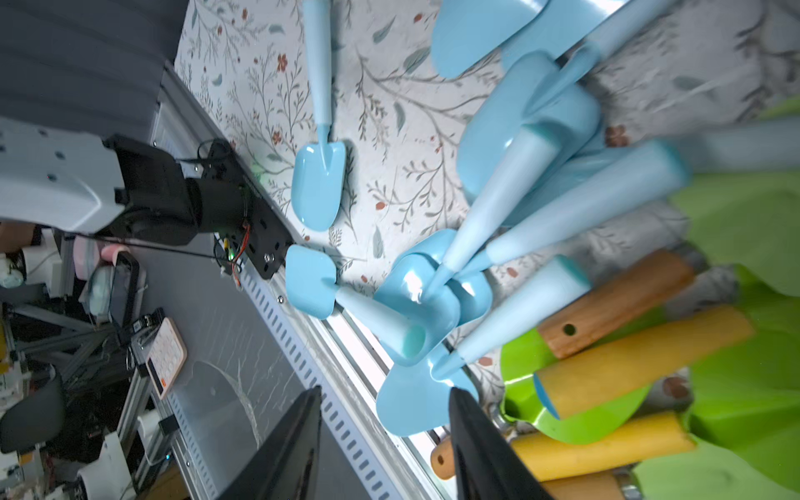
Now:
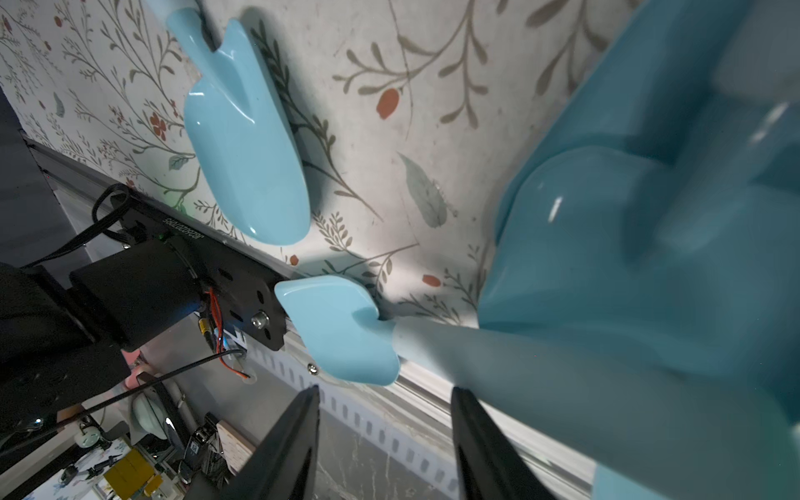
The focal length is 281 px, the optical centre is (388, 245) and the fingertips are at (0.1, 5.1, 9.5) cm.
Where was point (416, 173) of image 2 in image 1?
[378, 234]
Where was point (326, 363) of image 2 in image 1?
[293, 298]
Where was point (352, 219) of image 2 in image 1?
[345, 236]
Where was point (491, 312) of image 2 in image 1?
[377, 296]
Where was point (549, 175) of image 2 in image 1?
[412, 259]
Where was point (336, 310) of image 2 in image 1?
[315, 272]
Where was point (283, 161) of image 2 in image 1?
[332, 200]
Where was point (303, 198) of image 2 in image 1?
[332, 217]
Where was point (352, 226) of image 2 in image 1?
[344, 239]
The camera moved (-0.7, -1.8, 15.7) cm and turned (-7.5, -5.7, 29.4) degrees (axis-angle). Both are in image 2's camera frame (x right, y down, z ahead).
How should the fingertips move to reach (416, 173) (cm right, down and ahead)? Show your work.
Same point in image 1: (378, 234)
Lens distortion: small, but non-square pixels can throw off triangulation
Estimated depth ≈ 10.7 cm
Right of the camera ≈ 1.1 cm
Down from the camera ≈ -2.5 cm
From the fingertips = (right, down, depth) - fingertips = (1.1, -2.5, 10.7) - (0.1, 5.1, 9.5) = (1.0, -7.6, 1.2) cm
If I closed now, would that point be between the fingertips? no
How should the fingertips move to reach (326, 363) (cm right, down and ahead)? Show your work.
Same point in image 1: (293, 298)
Lens distortion: small
Corrected for the turn = (293, 298) rotated by (7.5, 5.7, -29.4) degrees = (351, 292)
Parallax in y = 292 - 363 = -71 px
Pixels from centre = 292 - 245 = 47 px
Depth = (focal length · move down - pixels from centre · move ahead) / parallax = (281 · (-1.8) - 47 · 15.7) / (-71) = (-505.8 - 737.9) / (-71) = -1243.7 / (-71) = 17.5 cm
Right of the camera ≈ -3.9 cm
Down from the camera ≈ 6.9 cm
From the fingertips = (right, down, depth) - fingertips = (-3.9, 6.9, 17.5) - (0.1, 5.1, 9.5) = (-4.0, 1.8, 8.0) cm
If I closed now, would that point be between the fingertips? no
